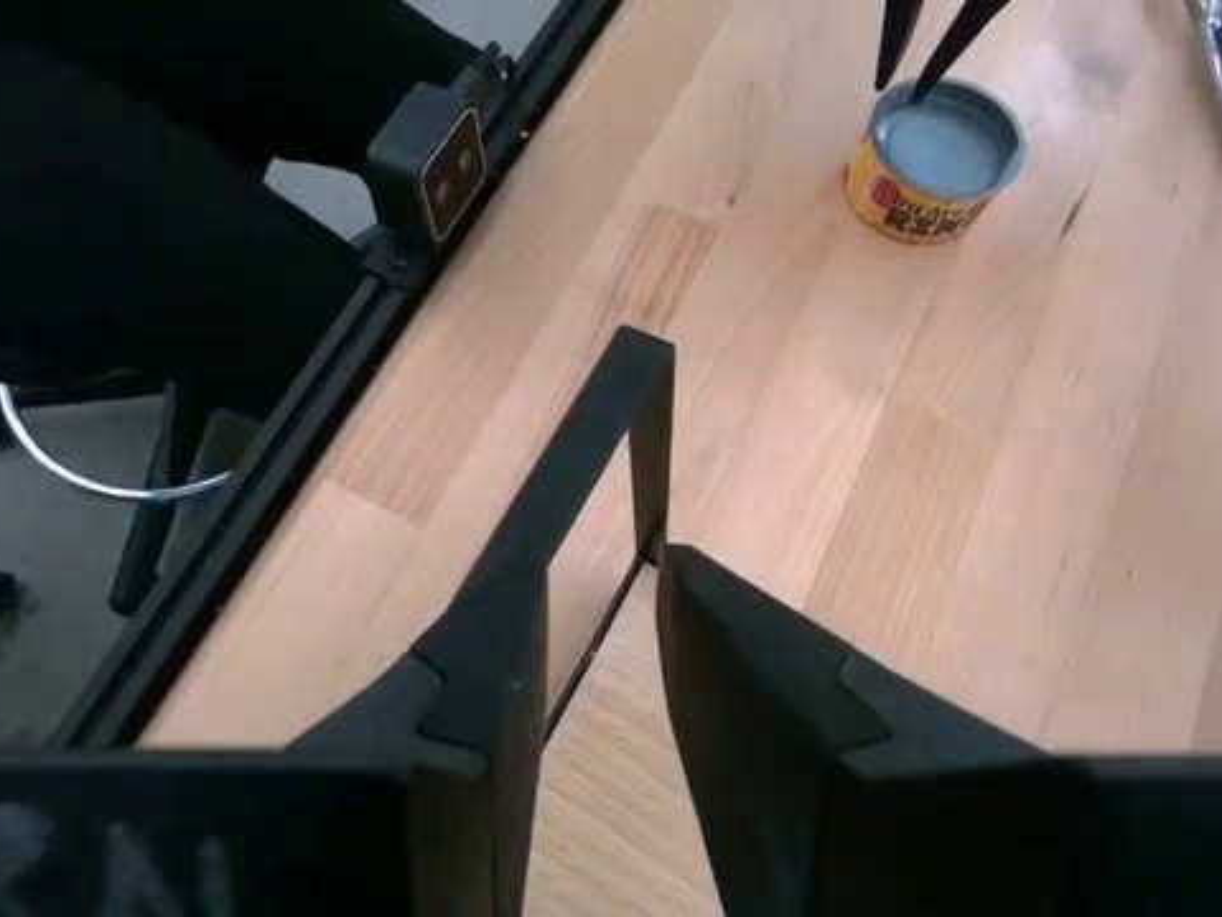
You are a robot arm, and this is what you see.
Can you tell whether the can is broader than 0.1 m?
no
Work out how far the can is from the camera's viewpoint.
about 0.347 m
